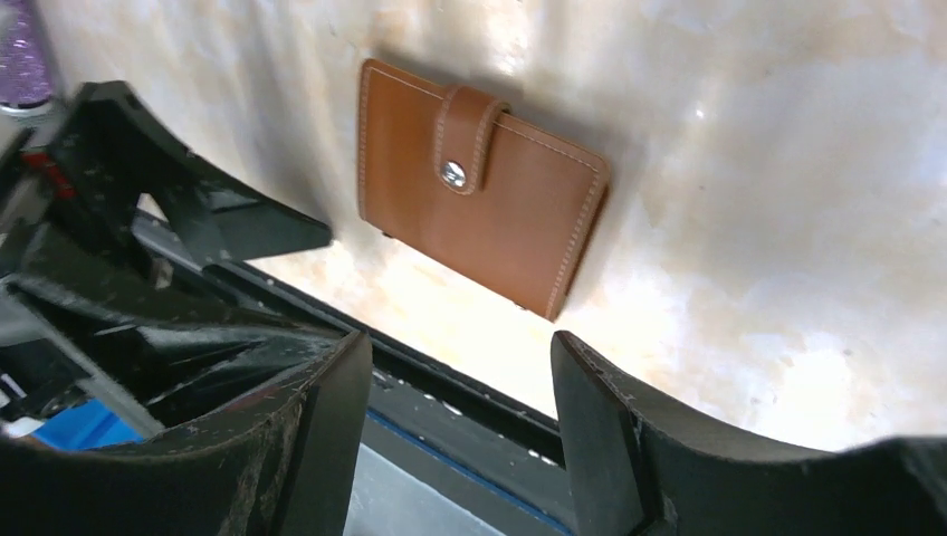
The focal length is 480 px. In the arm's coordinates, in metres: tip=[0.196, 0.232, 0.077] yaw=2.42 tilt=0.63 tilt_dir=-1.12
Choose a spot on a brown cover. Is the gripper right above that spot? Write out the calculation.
Brown cover: at (501, 226)
Spot straight below the gripper: (535, 261)
Offset right in the picture ~ -0.015 m
Offset up in the picture ~ 0.011 m
Picture right, in the arm's axes = (cos(yaw), sin(yaw)) = (cos(2.42), sin(2.42)) = (-0.751, 0.661)
Picture up, in the arm's axes = (-sin(yaw), cos(yaw)) = (-0.661, -0.751)
Move = offset right * picture right + offset up * picture up = -0.015 * (-0.751, 0.661) + 0.011 * (-0.661, -0.751) = (0.004, -0.018) m
Target = tip + move = (0.196, 0.232) + (0.004, -0.018) = (0.200, 0.214) m
Distance to move = sqrt(0.004**2 + (-0.018)**2) = 0.018 m
Lined up (within 0.02 m)? 0.018 < 0.02, so yes
